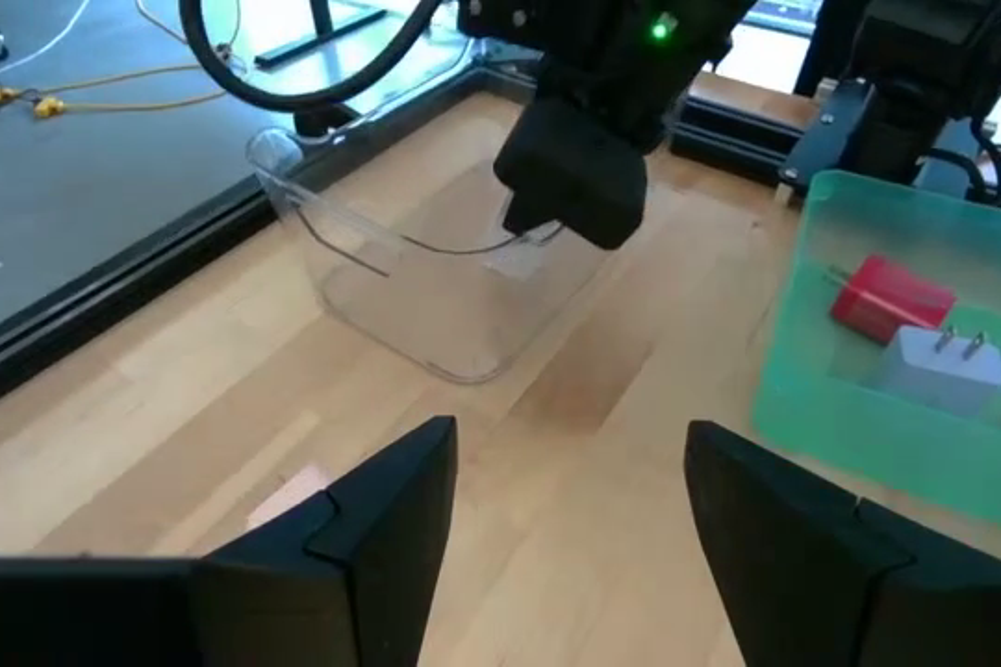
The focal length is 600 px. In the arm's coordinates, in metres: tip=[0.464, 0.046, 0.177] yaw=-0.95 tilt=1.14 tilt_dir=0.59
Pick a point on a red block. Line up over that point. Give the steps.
Red block: at (888, 299)
Spot straight below the gripper: below the picture
Error right in the picture ≈ 0.226 m
Error up in the picture ≈ 0.212 m
Picture right, in the arm's axes = (cos(yaw), sin(yaw)) = (cos(-0.95), sin(-0.95)) = (0.582, -0.813)
Picture up, in the arm's axes = (-sin(yaw), cos(yaw)) = (0.813, 0.582)
Move = error right * picture right + error up * picture up = 0.226 * (0.582, -0.813) + 0.212 * (0.813, 0.582) = (0.304, -0.060) m
Target = tip + move = (0.464, 0.046) + (0.304, -0.060) = (0.768, -0.014) m
Distance to move = sqrt(0.304^2 + (-0.060)^2) = 0.310 m
Lined up to begin with (within 0.02 m)? 0.310 >= 0.02, so no
